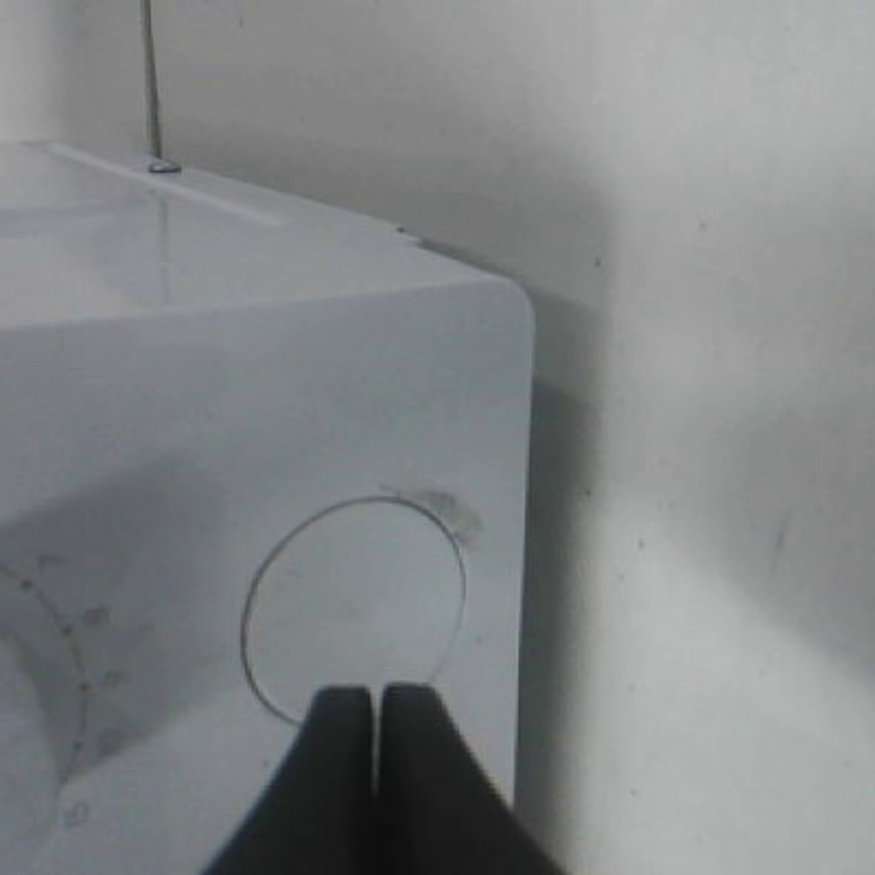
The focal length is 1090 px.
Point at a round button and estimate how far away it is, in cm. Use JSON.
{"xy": [355, 593], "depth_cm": 15.7}
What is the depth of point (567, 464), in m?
0.185
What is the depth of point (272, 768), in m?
0.160
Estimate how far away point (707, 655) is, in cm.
15.9
